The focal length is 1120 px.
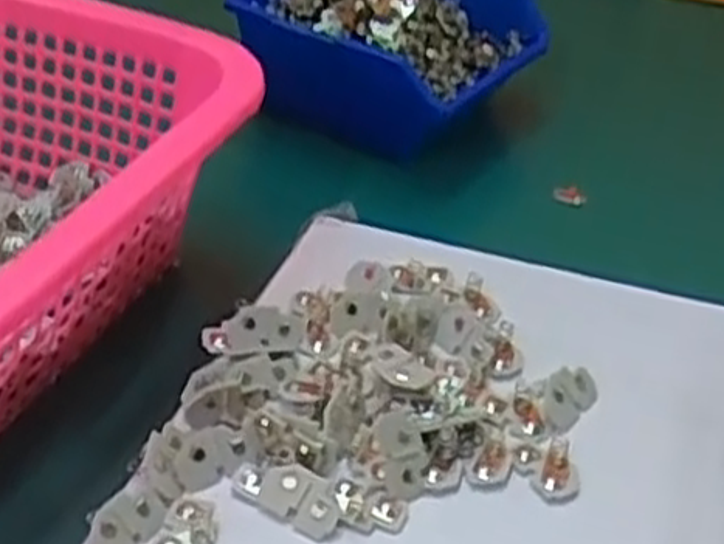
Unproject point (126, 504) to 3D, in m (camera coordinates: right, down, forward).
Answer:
(-0.070, 0.069, 0.338)

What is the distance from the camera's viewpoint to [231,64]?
446 mm

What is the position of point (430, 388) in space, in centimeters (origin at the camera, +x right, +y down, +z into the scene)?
(2.3, 4.0, 38.9)

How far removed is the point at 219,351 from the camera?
1.328ft

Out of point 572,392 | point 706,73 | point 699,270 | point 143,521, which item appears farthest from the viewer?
point 699,270

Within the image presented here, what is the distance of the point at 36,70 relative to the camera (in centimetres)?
49.0

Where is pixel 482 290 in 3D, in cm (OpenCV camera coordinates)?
(4.7, 0.7, 43.7)

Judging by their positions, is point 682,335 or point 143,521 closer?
point 143,521

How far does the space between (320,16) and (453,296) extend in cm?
19.0

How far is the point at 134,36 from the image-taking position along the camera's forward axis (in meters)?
0.463

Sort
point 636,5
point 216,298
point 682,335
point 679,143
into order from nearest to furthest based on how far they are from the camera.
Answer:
point 682,335, point 216,298, point 636,5, point 679,143

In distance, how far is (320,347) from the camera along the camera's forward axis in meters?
0.415

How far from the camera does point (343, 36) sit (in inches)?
21.06

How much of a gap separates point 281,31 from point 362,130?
62mm

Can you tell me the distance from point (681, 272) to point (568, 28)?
416mm

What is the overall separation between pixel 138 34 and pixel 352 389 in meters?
0.180

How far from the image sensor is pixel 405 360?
1.288 feet

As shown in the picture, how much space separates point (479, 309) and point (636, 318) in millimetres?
61

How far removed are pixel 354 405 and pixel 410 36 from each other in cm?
23.1

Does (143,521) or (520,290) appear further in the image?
(520,290)

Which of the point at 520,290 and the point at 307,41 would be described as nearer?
the point at 520,290

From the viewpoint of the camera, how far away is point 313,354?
408 mm

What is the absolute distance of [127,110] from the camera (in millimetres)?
478
